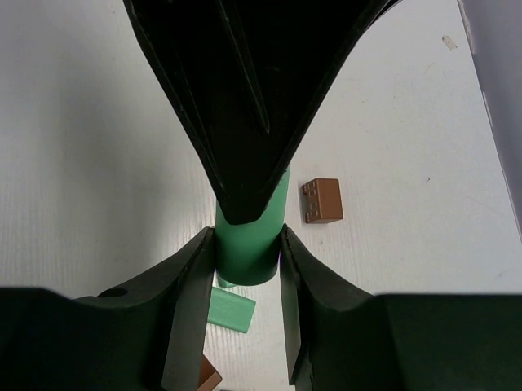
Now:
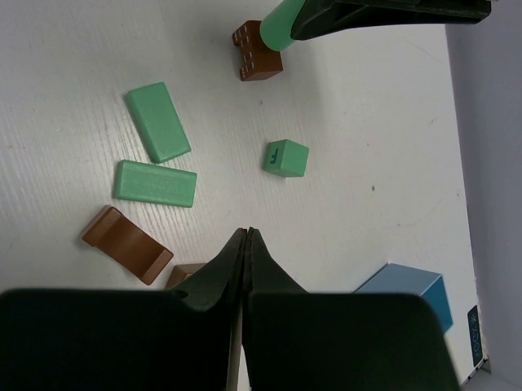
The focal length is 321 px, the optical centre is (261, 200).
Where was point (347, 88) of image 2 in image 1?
[405, 235]
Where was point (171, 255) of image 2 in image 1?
[220, 378]
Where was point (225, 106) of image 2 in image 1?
hidden
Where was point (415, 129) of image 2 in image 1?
[480, 281]
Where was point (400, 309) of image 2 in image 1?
on the gripper
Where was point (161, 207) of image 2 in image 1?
[219, 328]
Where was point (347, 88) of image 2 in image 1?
[404, 235]
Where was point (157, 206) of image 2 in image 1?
[215, 327]
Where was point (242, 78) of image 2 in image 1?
[306, 221]
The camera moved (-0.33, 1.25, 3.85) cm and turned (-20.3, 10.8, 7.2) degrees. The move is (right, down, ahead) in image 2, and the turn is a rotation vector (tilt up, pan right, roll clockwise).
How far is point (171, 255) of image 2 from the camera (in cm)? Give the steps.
In image 1: (220, 378)
Lens distortion: small
Corrected for the turn = (220, 378) rotated by (20.3, -10.8, -7.2) degrees = (179, 260)
Disparity in x = 179 - 171 = 8 px, too small to triangulate
Estimated depth: about 24.6 cm
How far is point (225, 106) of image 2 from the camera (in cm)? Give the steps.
In image 1: hidden, so can't triangulate
Estimated depth: about 29.6 cm
